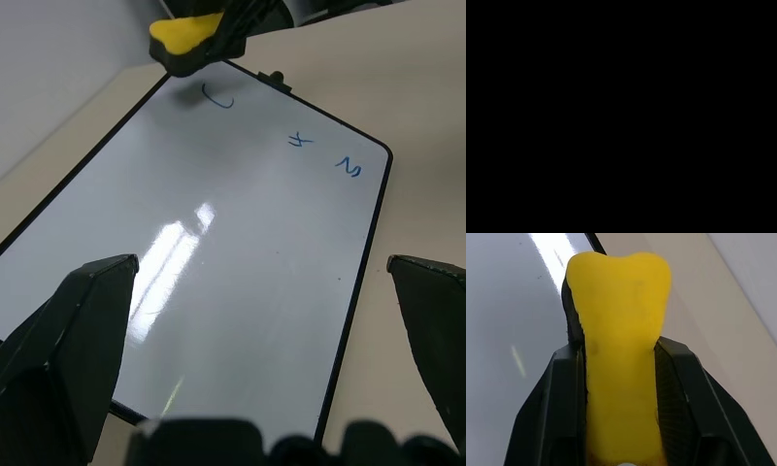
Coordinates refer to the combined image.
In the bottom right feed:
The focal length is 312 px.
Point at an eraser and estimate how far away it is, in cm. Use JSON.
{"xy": [622, 364], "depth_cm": 9.1}
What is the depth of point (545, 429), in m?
0.063
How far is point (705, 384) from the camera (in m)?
0.071
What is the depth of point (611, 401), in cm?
8.8
